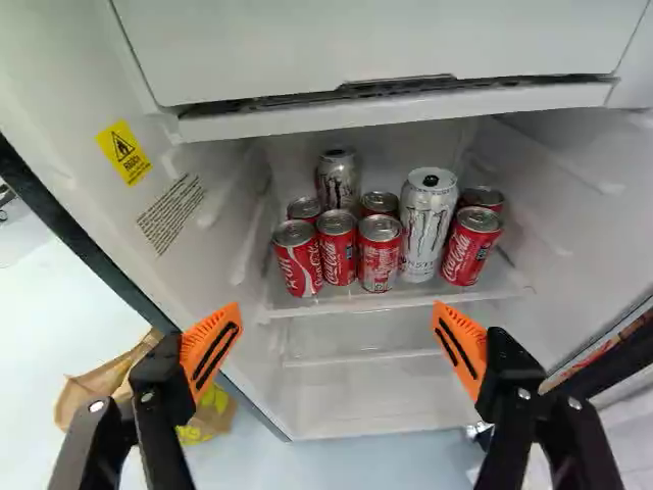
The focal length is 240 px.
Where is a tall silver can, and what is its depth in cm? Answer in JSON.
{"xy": [430, 191], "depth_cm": 26.6}
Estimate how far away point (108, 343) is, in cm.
76.3
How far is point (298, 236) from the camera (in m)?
0.304
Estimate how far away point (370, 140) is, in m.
0.473
